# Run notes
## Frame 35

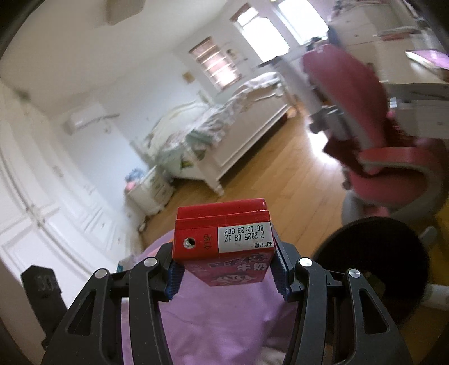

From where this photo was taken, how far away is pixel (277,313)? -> roughly 23 centimeters
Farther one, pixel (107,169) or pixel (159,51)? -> pixel (159,51)
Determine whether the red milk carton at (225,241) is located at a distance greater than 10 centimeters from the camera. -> no
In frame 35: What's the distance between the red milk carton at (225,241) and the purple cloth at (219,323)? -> roughly 24 centimeters
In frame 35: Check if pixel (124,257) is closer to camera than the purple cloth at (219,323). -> no
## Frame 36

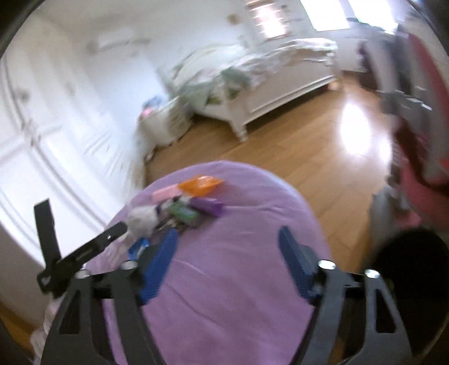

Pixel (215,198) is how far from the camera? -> roughly 32 centimeters
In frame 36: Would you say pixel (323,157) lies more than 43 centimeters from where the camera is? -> yes
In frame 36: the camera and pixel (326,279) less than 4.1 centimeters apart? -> no
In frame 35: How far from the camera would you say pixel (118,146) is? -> roughly 282 centimeters
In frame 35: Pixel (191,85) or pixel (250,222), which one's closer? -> pixel (250,222)
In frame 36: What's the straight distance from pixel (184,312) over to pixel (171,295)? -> roughly 4 centimeters
